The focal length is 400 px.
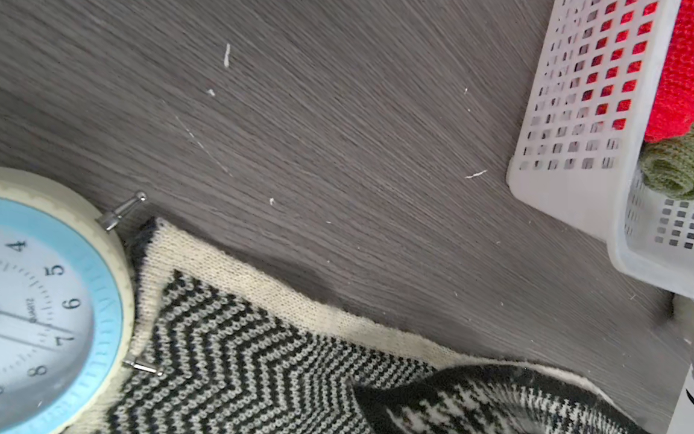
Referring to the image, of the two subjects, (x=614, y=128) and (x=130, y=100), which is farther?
(x=614, y=128)

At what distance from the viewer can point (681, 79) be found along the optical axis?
0.298m

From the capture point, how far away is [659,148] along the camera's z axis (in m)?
0.384

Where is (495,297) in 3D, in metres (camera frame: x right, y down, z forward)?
(0.126, 0.064, 0.333)

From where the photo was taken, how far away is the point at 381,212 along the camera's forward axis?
257 millimetres

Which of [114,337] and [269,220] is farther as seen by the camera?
[269,220]

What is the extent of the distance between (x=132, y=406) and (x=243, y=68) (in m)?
0.160

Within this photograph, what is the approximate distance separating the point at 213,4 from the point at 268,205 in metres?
0.089

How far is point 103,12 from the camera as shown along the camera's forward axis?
0.561ft

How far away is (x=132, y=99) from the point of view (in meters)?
0.179

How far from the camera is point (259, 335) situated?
22.1 cm

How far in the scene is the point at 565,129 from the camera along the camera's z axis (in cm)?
27.0

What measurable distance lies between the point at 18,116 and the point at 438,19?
224 mm

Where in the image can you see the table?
(279, 58)

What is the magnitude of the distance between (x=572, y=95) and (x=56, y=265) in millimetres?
294

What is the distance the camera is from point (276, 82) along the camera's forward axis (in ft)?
0.695

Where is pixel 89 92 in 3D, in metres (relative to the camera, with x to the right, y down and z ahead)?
(-0.103, -0.046, 0.171)

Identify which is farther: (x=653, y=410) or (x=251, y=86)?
(x=653, y=410)
